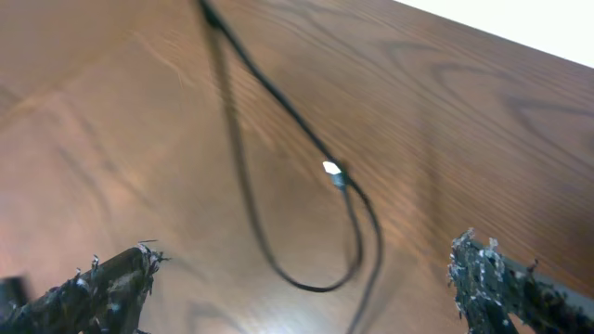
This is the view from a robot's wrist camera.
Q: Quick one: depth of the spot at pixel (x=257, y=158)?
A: ~44.0 centimetres
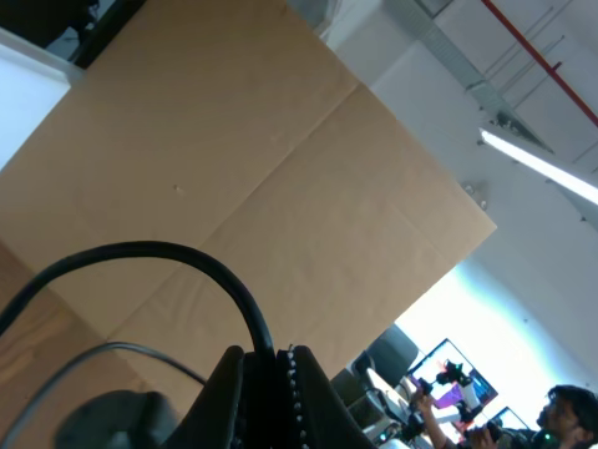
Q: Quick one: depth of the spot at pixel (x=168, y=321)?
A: ~84.5 centimetres
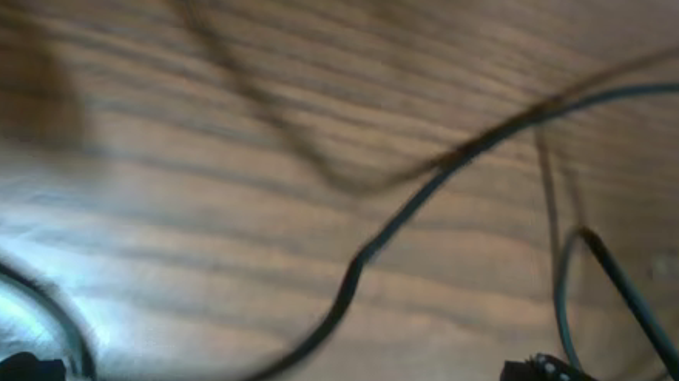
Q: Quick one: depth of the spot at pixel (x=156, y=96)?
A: ~13.1 centimetres
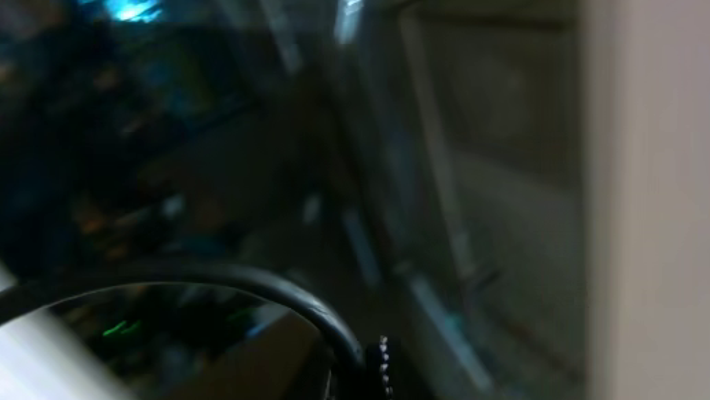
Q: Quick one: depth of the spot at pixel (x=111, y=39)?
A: ~278.4 centimetres
